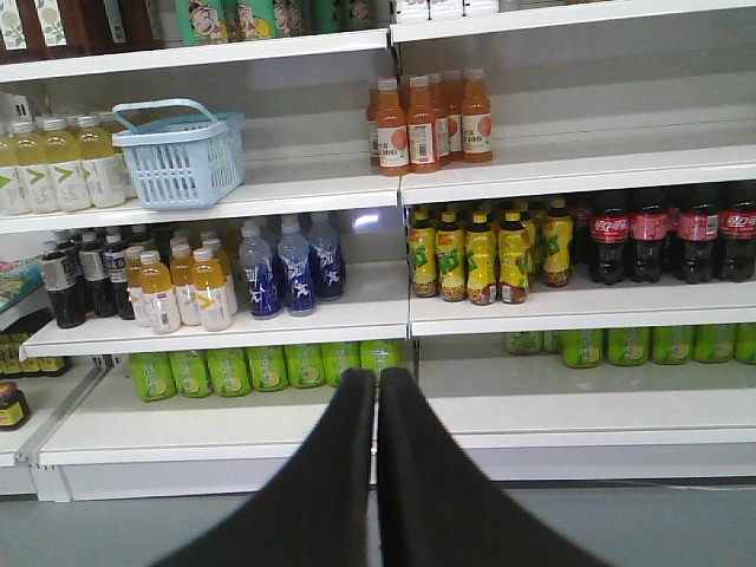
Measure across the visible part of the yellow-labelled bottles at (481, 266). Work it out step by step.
Physical size ≈ 20.9 cm
Edges: (481, 210), (481, 304)
Apparent size = 304 - 210 = 94 px
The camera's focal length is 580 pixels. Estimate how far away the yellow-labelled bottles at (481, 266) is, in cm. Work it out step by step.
Distance from the camera = focal length × physical size / apparent size = 580 × 20.9 / 94 = 129.0 cm
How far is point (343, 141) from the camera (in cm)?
147.8
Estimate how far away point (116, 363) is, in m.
1.74
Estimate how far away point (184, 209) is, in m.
1.18
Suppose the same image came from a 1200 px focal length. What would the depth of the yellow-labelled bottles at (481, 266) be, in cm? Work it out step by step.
Distance from the camera = focal length × physical size / apparent size = 1200 × 20.9 / 94 = 266.8 cm
